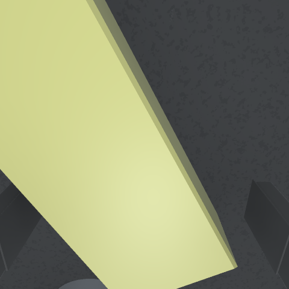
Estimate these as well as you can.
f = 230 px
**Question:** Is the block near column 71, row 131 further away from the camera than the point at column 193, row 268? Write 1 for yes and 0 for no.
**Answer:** 0

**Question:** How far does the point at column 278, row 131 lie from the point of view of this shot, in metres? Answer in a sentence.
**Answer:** Looking through the camera, the point at column 278, row 131 is about 0.106 metres away.

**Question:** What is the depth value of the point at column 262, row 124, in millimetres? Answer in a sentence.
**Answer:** From the viewpoint of this photo, the point at column 262, row 124 is 105 millimetres away.

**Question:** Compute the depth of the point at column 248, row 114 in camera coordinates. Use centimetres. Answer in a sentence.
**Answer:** The point at column 248, row 114 has a depth from the camera of 10.3 centimetres.

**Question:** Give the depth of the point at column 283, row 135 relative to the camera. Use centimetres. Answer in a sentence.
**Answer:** The depth of the point at column 283, row 135 is 10.7 centimetres.

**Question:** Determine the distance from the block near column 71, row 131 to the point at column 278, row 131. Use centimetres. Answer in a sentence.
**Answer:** The distance separating the block near column 71, row 131 and the point at column 278, row 131 is roughly 9.0 centimetres.

